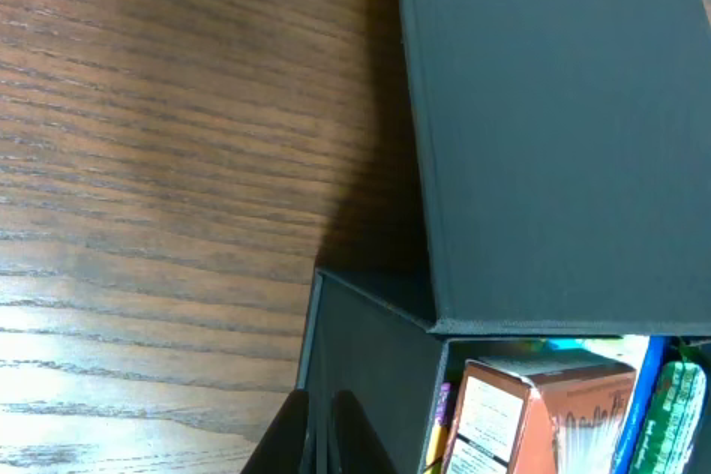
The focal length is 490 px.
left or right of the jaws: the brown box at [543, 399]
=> Right.
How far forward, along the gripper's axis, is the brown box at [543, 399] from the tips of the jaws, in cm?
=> 3.6 centimetres.
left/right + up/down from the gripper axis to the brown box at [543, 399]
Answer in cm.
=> 6.7 centimetres right; 3.1 centimetres down.
